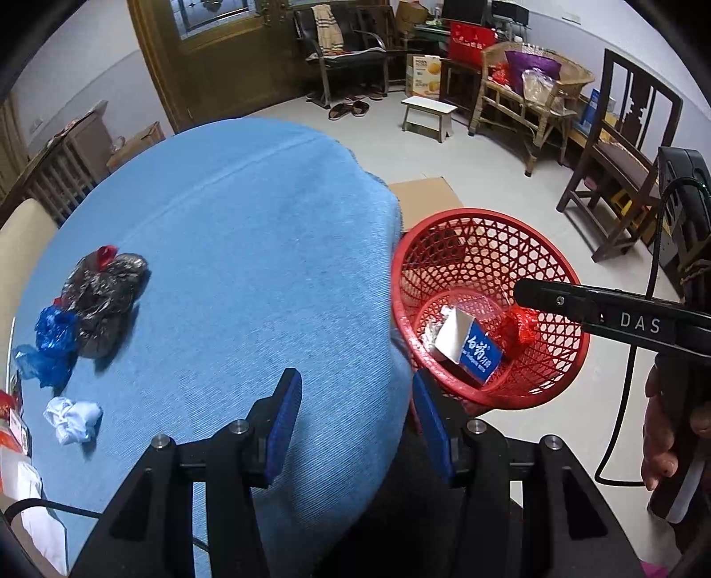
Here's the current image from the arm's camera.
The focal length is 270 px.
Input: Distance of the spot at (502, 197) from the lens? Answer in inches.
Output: 44 in.
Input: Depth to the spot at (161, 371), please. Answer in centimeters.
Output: 18 cm.
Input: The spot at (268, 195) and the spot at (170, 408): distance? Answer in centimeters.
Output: 22 cm.
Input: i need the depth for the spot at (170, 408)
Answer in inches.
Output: 6 in.
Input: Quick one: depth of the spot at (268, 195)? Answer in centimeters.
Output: 26 cm.
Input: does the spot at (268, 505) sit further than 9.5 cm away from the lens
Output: Yes.
